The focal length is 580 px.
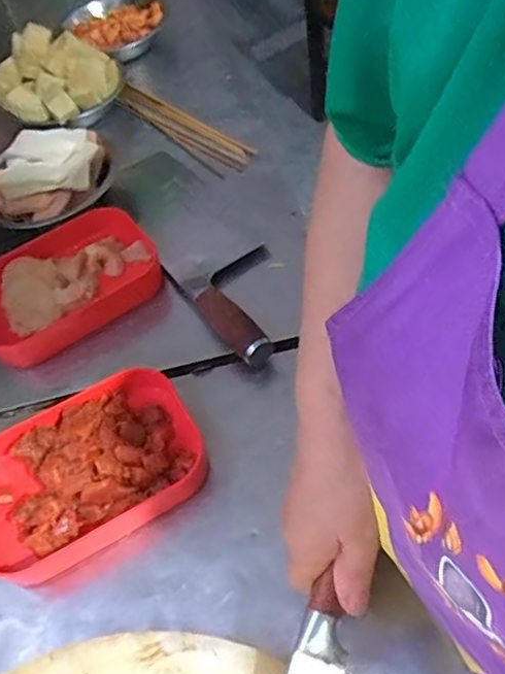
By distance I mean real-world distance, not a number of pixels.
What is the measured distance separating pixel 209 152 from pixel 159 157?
64mm

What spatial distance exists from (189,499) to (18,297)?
0.914 ft

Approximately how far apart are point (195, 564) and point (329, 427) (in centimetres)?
18.3

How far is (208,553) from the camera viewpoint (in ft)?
1.44

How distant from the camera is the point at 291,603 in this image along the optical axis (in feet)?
1.34

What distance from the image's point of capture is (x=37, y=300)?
57.7cm

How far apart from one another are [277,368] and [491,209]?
366 mm

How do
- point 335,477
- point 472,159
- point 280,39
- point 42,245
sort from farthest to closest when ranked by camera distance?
1. point 280,39
2. point 42,245
3. point 335,477
4. point 472,159

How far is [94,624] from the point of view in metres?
0.42

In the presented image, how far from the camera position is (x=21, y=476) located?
486mm

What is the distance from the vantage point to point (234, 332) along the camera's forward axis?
1.774 ft

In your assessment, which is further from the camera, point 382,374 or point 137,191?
point 137,191

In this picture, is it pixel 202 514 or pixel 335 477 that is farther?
pixel 202 514

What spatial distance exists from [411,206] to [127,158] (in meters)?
0.57

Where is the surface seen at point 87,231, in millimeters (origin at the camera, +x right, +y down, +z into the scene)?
(-180, -114, 636)

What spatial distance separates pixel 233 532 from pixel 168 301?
24.7 cm

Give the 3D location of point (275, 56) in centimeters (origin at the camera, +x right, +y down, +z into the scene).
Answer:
(9.0, -108.2, 228.9)

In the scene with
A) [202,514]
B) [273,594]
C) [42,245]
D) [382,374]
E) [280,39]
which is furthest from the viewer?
[280,39]

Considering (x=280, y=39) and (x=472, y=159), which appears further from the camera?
(x=280, y=39)

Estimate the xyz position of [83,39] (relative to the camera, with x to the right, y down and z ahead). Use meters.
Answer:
(-0.240, -0.422, 0.848)

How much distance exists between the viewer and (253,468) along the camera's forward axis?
1.557 ft

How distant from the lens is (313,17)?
6.338ft

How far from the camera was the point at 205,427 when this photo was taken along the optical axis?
0.51 metres
